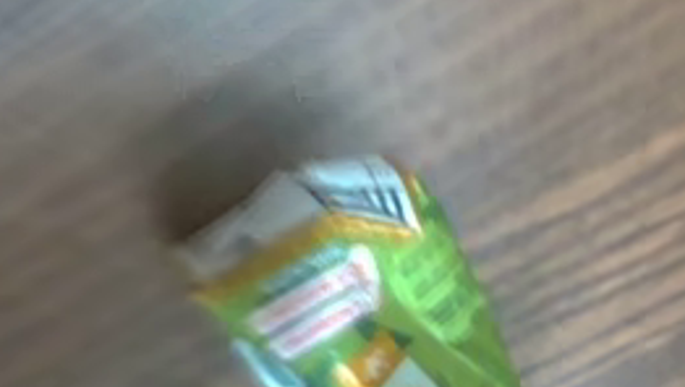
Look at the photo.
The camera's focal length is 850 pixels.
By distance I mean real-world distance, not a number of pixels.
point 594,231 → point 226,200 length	9.5 cm
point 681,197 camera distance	22.4 cm
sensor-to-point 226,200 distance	20.8 cm
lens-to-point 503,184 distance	21.7 cm
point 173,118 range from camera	20.4 cm
